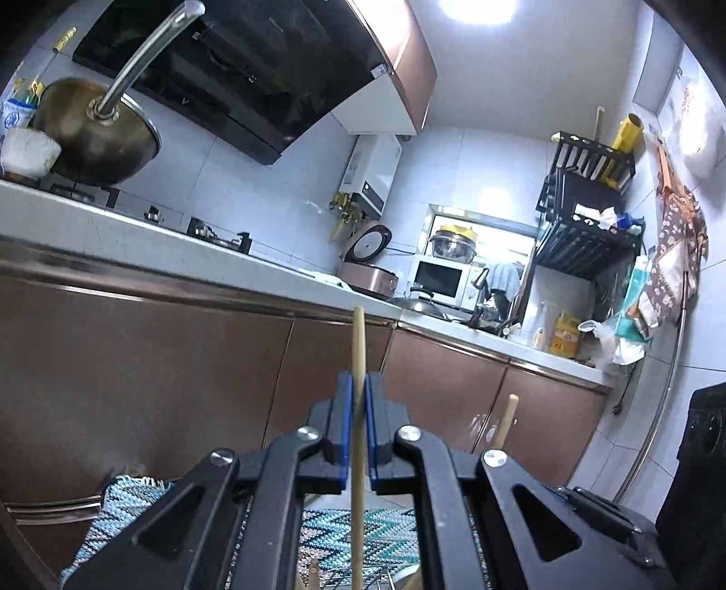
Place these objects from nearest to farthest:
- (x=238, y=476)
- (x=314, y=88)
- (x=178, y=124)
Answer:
(x=238, y=476), (x=178, y=124), (x=314, y=88)

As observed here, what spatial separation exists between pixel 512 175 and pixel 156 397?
192.7 centimetres

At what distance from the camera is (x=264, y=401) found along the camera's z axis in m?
0.49

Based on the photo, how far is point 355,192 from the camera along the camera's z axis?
1356 mm

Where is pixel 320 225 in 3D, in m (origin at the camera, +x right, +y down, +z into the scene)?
(-0.200, -0.412, 1.389)

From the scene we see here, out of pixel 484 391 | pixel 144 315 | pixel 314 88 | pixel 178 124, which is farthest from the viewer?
pixel 484 391

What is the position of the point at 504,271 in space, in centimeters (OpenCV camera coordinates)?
(69.4, -16.3, 119.5)

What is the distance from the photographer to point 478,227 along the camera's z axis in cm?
156.3

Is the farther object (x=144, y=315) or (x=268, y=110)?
(x=268, y=110)

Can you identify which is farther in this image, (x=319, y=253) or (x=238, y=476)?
(x=319, y=253)

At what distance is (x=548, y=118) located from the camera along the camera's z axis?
1.11m

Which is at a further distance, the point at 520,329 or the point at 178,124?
the point at 520,329

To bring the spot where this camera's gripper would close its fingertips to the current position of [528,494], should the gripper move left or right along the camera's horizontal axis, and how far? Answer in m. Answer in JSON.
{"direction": "right", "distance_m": 0.041}

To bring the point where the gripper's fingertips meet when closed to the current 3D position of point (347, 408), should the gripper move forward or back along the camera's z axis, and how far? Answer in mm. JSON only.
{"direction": "back", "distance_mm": 43}

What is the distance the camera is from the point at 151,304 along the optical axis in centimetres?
25.4

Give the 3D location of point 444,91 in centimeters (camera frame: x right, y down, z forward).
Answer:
(52.9, -133.3, 129.3)

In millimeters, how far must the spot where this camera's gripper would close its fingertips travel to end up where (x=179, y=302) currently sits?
274

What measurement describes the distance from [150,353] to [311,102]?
0.90 metres

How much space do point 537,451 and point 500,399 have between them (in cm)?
27.2

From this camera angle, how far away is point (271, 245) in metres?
1.13

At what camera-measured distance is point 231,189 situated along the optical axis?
0.87 m

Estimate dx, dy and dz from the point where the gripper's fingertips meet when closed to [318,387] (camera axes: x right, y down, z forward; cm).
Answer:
(-10.2, 16.9, 53.4)

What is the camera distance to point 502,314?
4.281 feet

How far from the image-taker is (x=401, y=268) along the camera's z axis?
1651mm

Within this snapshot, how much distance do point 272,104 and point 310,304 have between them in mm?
693

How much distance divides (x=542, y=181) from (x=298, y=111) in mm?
1473

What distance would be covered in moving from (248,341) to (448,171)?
5.502 feet
